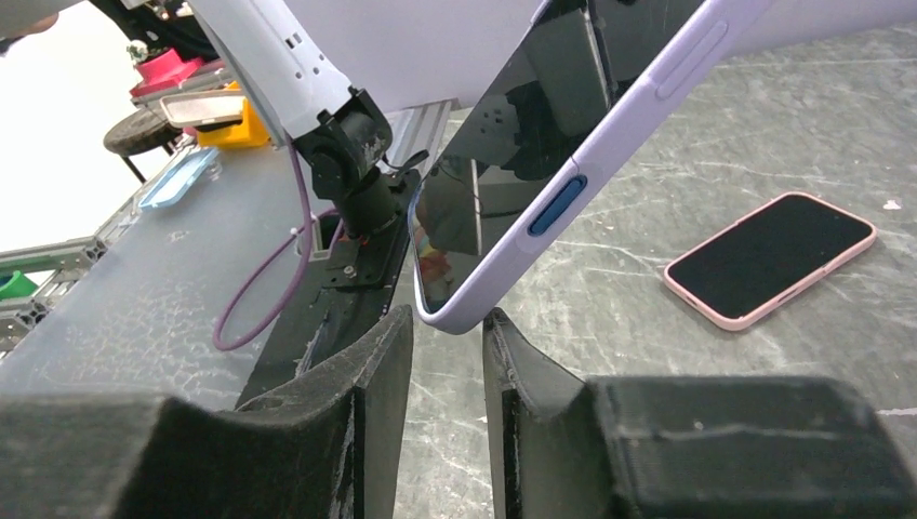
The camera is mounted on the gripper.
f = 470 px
the lilac phone case at pixel x=658, y=102 L-R distance from jaws (millimetres; positive means right): 47
the blue button at pixel x=574, y=186 L-R distance from jaws (millimetres; count right as positive): 31
the pink case at pixel x=733, y=324 L-R distance from jaws (millimetres; count right as positive): 195
